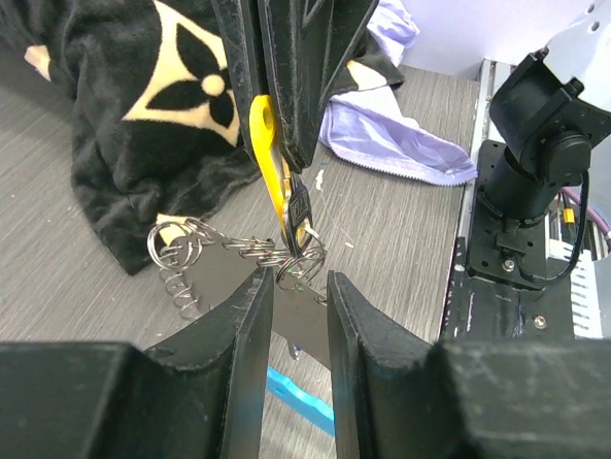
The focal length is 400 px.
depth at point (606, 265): 386 mm
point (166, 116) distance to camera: 367 mm
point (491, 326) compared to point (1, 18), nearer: Point (491, 326)
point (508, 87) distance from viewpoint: 340 mm
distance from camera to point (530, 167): 334 mm
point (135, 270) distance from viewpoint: 355 mm
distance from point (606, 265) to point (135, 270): 441 mm
